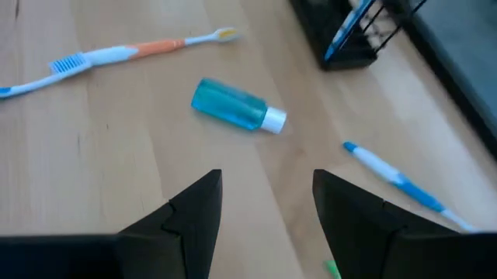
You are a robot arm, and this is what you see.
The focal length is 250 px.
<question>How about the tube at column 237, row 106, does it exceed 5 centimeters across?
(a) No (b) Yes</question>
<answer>a</answer>
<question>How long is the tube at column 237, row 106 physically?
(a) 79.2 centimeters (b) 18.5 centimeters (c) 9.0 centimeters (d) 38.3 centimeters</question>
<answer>c</answer>
